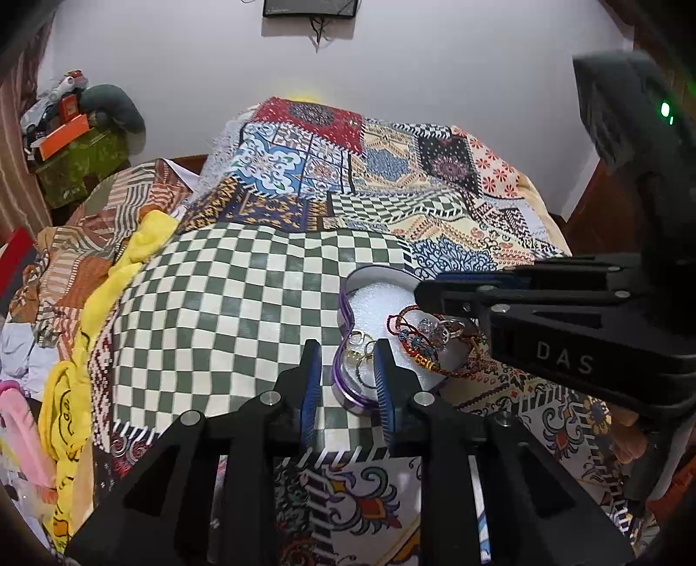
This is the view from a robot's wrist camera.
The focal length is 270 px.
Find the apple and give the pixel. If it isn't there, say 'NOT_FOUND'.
NOT_FOUND
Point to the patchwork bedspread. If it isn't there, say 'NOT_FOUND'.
column 244, row 296
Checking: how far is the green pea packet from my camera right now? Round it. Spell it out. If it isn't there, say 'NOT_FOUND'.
NOT_FOUND
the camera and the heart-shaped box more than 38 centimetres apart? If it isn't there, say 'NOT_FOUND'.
Nope
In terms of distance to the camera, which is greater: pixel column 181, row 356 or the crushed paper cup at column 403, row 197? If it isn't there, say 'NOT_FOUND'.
NOT_FOUND
